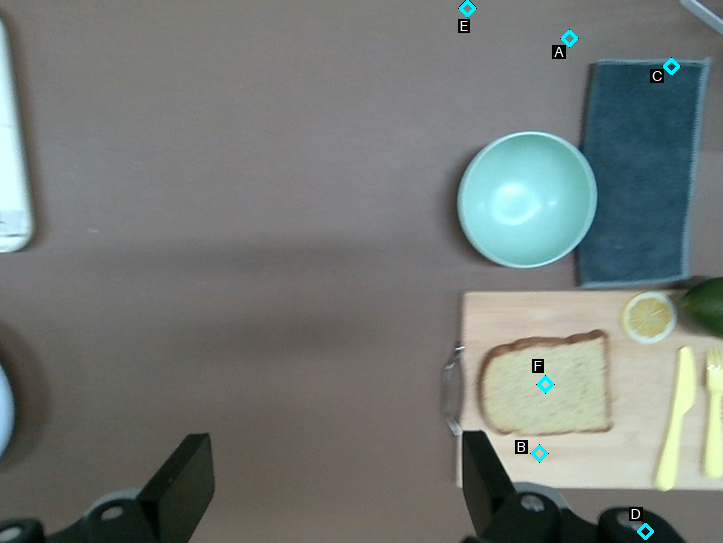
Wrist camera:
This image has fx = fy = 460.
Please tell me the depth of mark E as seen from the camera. 18.8 inches
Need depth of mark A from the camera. 18.8 inches
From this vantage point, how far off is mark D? 3.7 inches
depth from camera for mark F 20.5 inches
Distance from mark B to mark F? 3.4 inches
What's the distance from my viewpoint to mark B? 21.0 inches
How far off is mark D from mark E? 20.0 inches
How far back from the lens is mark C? 18.6 inches
